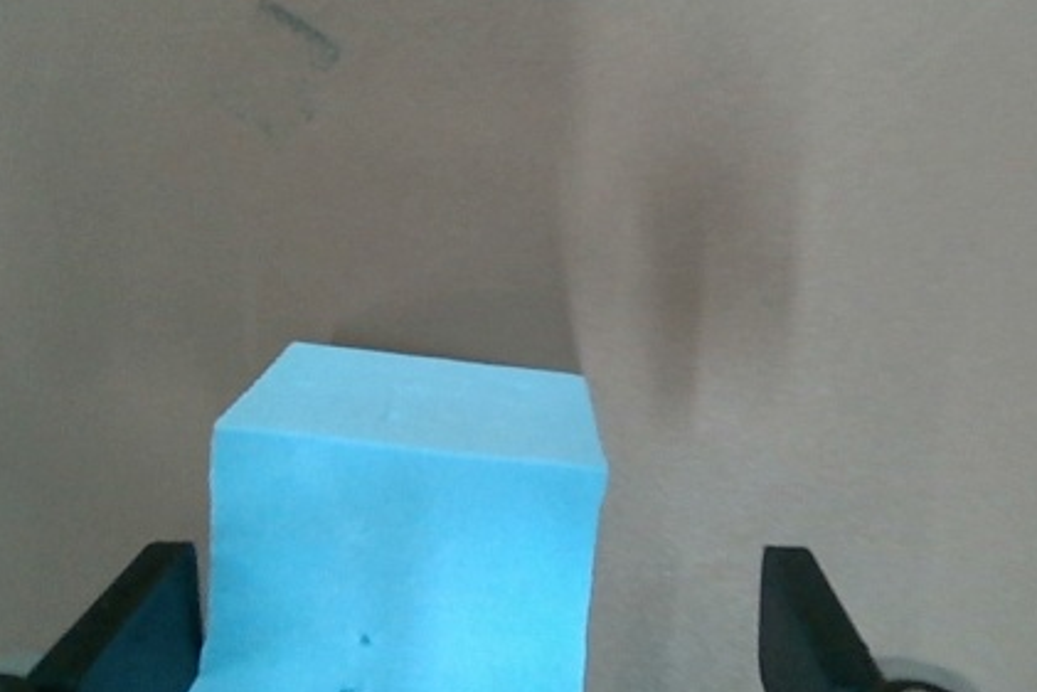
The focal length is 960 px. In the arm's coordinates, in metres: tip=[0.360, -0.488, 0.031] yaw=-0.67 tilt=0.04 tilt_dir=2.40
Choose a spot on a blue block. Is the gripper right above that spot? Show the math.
Blue block: pixel (405, 589)
Where the gripper would land: (479, 600)
Gap right in the image ≈ -0.009 m
Gap up in the image ≈ 0.012 m
Image right, in the arm's axes = (cos(yaw), sin(yaw)) = (cos(-0.67), sin(-0.67)) = (0.784, -0.621)
Image up, in the arm's axes = (-sin(yaw), cos(yaw)) = (0.621, 0.784)
Move = gap right * image right + gap up * image up = -0.009 * (0.784, -0.621) + 0.012 * (0.621, 0.784) = (0.000, 0.015) m
New position = tip + move = (0.360, -0.488) + (0.000, 0.015) = (0.360, -0.473) m
Distance to move = sqrt(0.000^2 + 0.015^2) = 0.015 m
Lined up (within 0.02 m)? 0.015 < 0.02, so yes
